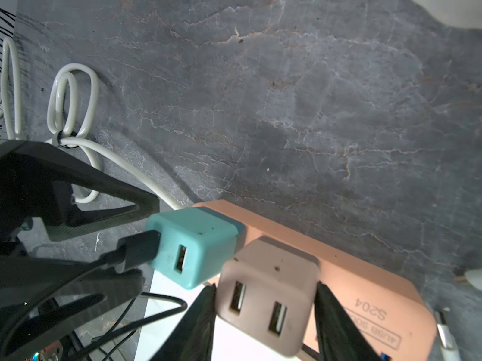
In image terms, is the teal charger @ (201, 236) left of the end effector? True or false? true
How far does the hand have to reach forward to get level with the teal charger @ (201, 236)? It's 14 millimeters.
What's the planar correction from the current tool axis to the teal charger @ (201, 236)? It's 32 millimeters to the left and 21 millimeters up.
